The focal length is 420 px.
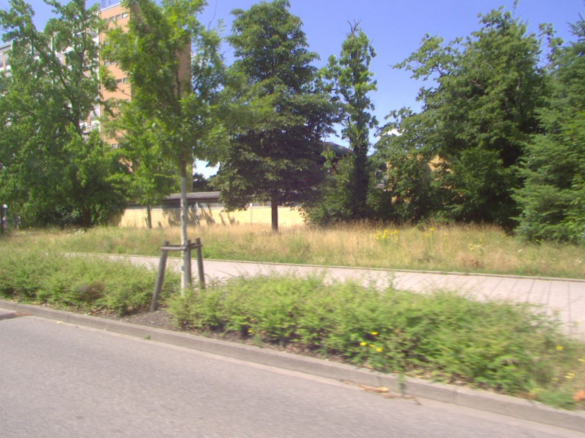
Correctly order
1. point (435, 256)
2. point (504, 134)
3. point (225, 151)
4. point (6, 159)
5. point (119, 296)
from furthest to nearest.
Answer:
point (6, 159) > point (504, 134) > point (435, 256) > point (225, 151) > point (119, 296)

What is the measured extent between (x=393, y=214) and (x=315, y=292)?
18523 millimetres

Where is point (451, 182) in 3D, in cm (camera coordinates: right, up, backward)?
(749, 165, -1976)

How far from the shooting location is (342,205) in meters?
25.6

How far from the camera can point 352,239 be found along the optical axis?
14221 mm

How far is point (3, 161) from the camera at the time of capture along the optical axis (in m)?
28.6

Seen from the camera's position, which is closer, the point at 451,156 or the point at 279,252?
the point at 279,252

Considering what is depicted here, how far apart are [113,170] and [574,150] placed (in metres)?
22.8

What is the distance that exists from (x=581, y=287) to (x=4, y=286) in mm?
11281

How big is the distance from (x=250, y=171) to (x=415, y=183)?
10223 mm

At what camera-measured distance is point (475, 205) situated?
20.1m

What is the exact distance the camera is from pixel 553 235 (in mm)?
12534

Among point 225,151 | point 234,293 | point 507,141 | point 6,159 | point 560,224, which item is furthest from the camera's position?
point 6,159

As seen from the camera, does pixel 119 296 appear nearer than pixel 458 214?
Yes

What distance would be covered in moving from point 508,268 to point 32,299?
1006cm

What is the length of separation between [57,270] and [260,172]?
35.9 feet

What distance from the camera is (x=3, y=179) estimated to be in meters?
26.5

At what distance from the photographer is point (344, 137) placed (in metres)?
23.5

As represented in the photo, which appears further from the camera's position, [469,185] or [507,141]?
[507,141]

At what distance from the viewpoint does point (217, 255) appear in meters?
14.3

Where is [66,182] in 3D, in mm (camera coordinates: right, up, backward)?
(-13517, 2067, -25178)

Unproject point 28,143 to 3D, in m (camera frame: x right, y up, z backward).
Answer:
(-18.07, 5.01, -28.92)

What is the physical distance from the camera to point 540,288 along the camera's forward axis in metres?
7.89
